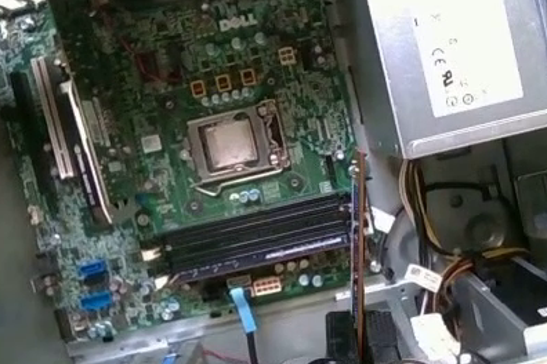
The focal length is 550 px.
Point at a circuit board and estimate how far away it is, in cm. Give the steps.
Position in the image: (149, 71)
Opposite edges: (20, 172), (348, 101)
Span in the image = √((348 − 20)² + (172 − 101)²) = 336 px
Actual span ≈ 24.4 cm
Depth = focal length × actual span ÷ span in the image = 550 × 24.4 ÷ 336 = 39.9 cm
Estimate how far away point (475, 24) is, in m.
0.25
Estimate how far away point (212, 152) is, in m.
0.39
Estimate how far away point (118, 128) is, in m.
0.37
